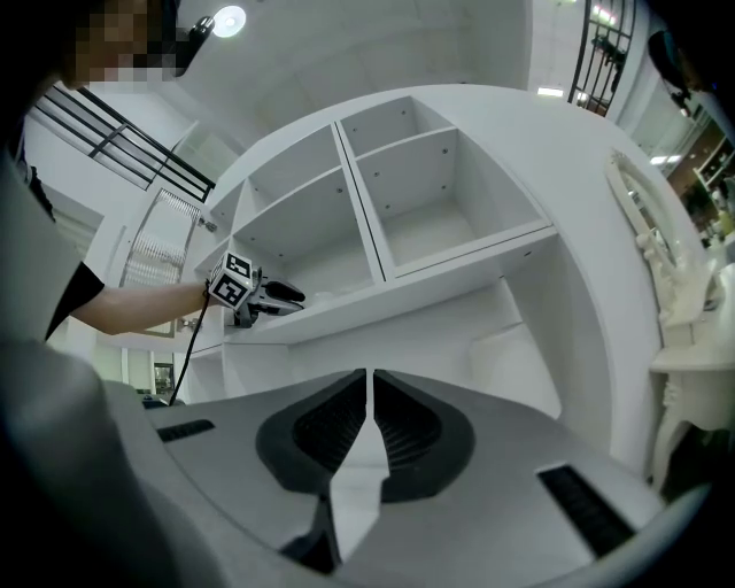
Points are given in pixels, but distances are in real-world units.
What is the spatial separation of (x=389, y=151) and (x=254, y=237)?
1.513 feet

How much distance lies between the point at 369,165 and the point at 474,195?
278 millimetres

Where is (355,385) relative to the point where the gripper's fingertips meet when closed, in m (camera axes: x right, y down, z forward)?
(-0.001, 0.004, -0.013)

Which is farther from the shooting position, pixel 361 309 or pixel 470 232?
pixel 470 232

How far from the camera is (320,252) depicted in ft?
2.015

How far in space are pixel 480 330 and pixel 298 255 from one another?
2.149ft

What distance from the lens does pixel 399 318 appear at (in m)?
0.473

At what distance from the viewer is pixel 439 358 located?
41.3cm

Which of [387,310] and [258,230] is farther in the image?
[258,230]

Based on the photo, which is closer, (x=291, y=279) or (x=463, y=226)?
(x=463, y=226)

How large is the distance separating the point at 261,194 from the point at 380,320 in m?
0.714

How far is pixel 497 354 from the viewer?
0.242m

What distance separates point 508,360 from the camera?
231mm

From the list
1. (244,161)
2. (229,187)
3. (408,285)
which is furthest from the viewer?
(244,161)

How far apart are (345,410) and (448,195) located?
627 mm

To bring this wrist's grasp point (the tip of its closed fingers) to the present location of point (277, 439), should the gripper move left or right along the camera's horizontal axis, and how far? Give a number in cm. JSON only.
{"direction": "left", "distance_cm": 2.3}

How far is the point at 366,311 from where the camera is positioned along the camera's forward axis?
0.341m

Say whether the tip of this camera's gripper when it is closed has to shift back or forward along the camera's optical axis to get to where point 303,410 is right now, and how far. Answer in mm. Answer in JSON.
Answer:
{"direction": "back", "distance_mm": 47}

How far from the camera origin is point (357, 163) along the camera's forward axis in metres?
0.354

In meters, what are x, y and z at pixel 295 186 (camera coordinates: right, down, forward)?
(-0.327, -0.448, 0.670)

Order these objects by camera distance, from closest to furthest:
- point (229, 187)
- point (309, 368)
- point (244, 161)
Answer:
point (309, 368)
point (229, 187)
point (244, 161)

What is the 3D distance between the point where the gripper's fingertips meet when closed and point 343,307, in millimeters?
169

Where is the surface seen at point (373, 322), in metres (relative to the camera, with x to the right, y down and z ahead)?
(0.011, 0.098, 0.491)

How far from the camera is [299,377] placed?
513mm

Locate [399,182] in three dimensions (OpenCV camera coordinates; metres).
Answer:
(0.080, -0.291, 0.429)

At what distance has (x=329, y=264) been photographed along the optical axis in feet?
1.931

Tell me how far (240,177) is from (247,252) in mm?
1594
